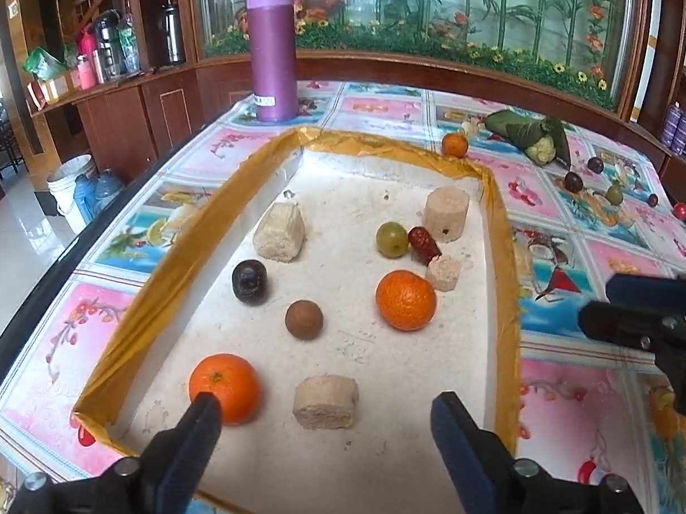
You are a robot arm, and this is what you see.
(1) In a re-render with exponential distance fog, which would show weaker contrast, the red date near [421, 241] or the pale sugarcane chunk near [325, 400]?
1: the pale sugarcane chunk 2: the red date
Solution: 2: the red date
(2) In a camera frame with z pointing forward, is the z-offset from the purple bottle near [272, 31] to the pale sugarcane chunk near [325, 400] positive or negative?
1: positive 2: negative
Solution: 2: negative
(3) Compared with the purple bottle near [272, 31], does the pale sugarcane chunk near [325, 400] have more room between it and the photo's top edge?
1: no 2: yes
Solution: 2: yes
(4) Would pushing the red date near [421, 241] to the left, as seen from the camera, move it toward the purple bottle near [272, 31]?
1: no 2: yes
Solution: 2: yes
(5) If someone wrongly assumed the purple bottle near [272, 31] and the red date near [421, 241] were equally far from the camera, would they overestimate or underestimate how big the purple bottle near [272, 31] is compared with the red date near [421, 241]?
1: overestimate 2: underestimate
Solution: 2: underestimate
